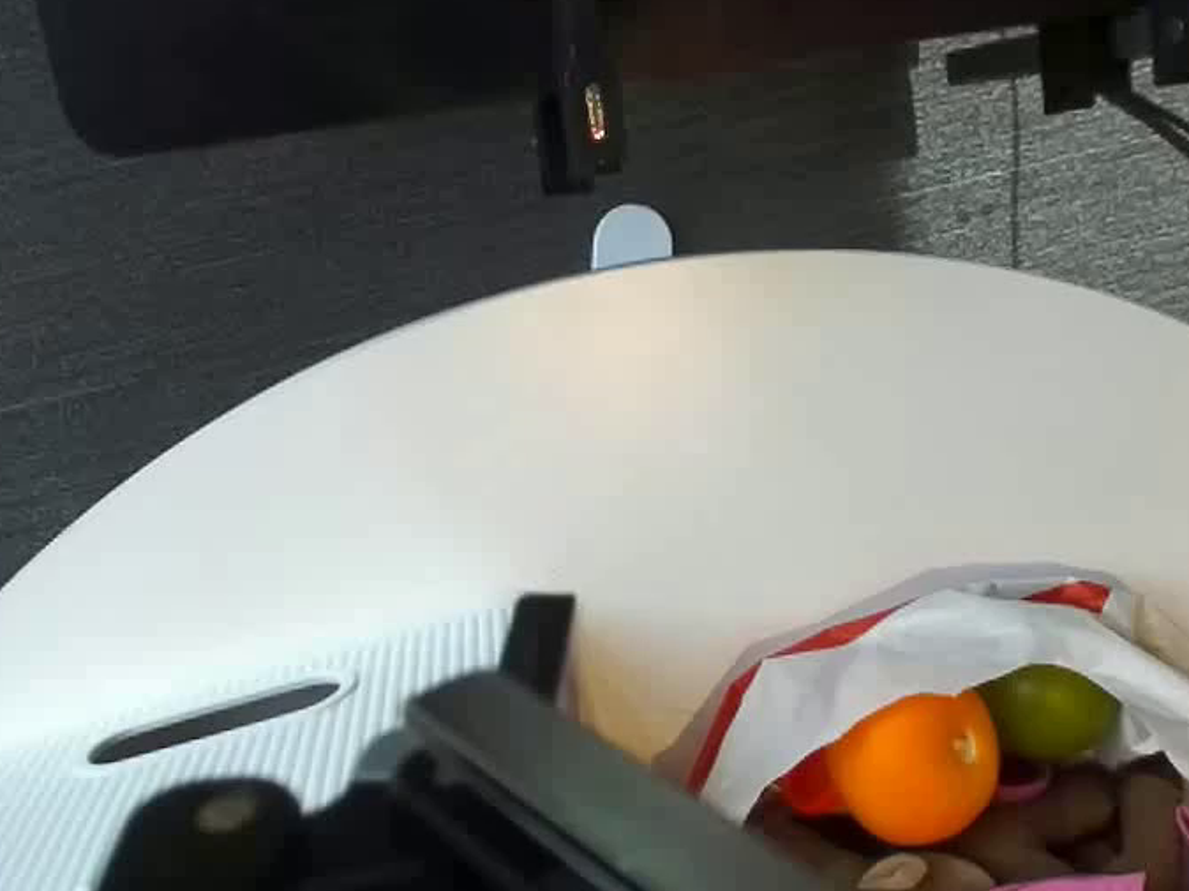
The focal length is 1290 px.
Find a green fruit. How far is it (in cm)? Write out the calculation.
Pixel: (1052, 706)
Edges: (1035, 664), (1071, 757)
Size in the image = √((1071 − 1035)² + (757 − 664)²) = 100 px
Real size ≈ 4.5 cm
Depth = focal length × real size ÷ size in the image = 1290 × 4.5 ÷ 100 = 58.0 cm
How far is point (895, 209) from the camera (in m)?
1.352
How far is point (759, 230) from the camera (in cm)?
133.4
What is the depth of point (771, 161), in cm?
132.1
